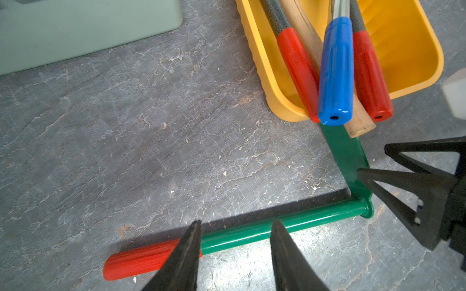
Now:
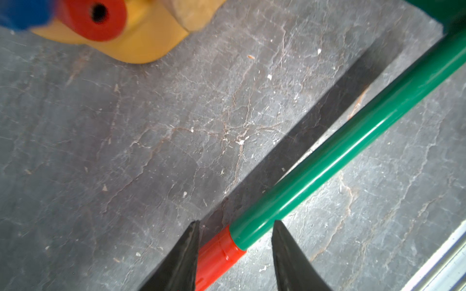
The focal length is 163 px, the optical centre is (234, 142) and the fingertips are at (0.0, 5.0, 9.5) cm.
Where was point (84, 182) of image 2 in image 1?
[214, 163]
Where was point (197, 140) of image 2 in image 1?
[290, 174]
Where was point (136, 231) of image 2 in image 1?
[230, 210]
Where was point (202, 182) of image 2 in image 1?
[283, 200]
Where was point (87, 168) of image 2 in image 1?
[220, 156]
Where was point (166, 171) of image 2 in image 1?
[265, 182]
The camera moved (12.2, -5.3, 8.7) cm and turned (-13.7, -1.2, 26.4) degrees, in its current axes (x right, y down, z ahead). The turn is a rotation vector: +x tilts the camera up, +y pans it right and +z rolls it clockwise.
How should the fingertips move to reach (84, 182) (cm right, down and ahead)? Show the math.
Same point in image 1: (214, 163)
Lens distortion: small
With the camera's turn undone = (214, 163) rotated by (13.7, 1.2, -26.4) degrees = (220, 131)
Shift in x = 220 - 84 = 136 px
Pixels from centre = 220 - 234 = -14 px
Depth = (focal length * move right - pixels from centre * move ahead) / shift = (163 * 12.2 - (-14) * 8.7) / 136 = (1988.6 - (-121.8)) / 136 = 2110.4 / 136 = 15.5 cm
Right of the camera: about -14.3 cm
Down from the camera: about 3.6 cm
From the fingertips = (right, down, depth) - fingertips = (-14.3, 3.6, 15.5) - (0.0, 5.0, 9.5) = (-14.3, -1.4, 6.0) cm
Between the fingers? no
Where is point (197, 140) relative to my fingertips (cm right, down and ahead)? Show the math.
Same point in image 1: (290, 174)
Lens distortion: small
With the camera's turn undone = (290, 174) rotated by (13.7, 1.2, -26.4) degrees = (293, 107)
Shift in x = 293 - 197 = 96 px
Pixels from centre = 293 - 234 = 59 px
Depth = (focal length * move right - pixels from centre * move ahead) / shift = (163 * 12.2 - 59 * 8.7) / 96 = (1988.6 - 513.3) / 96 = 1475.3 / 96 = 15.4 cm
Right of the camera = (x - centre x) * depth / focal length = (197 - 234) * 15.4 / 163 = -3.5 cm
Down from the camera = (y - centre y) * depth / focal length = (140 - 142) * 15.4 / 163 = -0.2 cm
From the fingertips = (right, down, depth) - fingertips = (-3.5, -0.2, 15.4) - (0.0, 5.0, 9.5) = (-3.5, -5.2, 5.9) cm
Between the fingers? no
